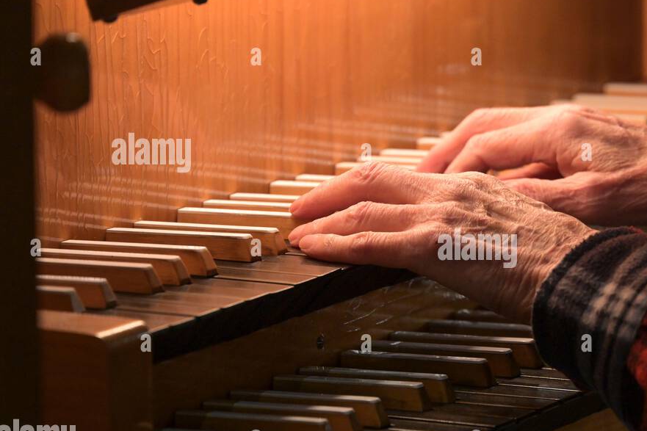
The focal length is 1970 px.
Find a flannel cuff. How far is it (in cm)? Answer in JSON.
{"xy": [605, 310], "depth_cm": 108.3}
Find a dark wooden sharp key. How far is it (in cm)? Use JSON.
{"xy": [264, 424], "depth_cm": 110.1}
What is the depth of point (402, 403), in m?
1.16
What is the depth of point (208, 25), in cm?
130.5
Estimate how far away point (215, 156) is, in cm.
132.0
